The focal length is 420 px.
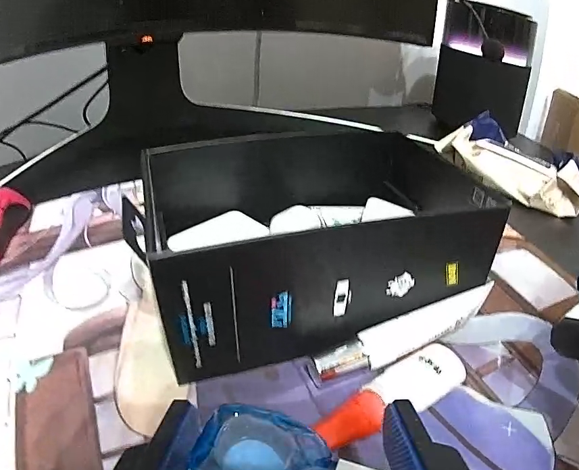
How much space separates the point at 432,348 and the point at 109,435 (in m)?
0.153

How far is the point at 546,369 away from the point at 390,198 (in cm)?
16.0

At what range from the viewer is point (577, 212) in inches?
13.89

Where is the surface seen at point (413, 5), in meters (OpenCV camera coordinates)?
(0.132, -0.257, 0.390)

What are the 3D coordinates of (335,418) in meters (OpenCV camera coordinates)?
(0.018, 0.070, 0.147)

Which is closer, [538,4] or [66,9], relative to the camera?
[66,9]

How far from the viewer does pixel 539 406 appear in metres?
0.168

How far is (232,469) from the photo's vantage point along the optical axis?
0.093 m

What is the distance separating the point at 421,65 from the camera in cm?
68.2

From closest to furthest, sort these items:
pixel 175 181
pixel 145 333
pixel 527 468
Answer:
pixel 527 468 → pixel 145 333 → pixel 175 181

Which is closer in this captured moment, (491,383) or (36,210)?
(491,383)

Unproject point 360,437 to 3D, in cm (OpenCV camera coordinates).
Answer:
(2.8, 7.9, 14.7)

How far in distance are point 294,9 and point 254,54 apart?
19.8cm

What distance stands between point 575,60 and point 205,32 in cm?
64.2

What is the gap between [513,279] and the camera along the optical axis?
10.20 inches

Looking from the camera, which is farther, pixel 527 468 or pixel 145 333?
pixel 145 333

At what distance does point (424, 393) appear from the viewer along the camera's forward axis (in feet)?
0.529

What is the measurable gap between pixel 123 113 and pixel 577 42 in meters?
0.735

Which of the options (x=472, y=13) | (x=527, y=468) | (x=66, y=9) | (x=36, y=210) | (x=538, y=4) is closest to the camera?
(x=527, y=468)

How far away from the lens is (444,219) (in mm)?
180

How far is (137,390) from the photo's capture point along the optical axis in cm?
17.5

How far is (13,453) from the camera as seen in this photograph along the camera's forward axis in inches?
5.39

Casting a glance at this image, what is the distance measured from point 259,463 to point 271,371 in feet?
0.308
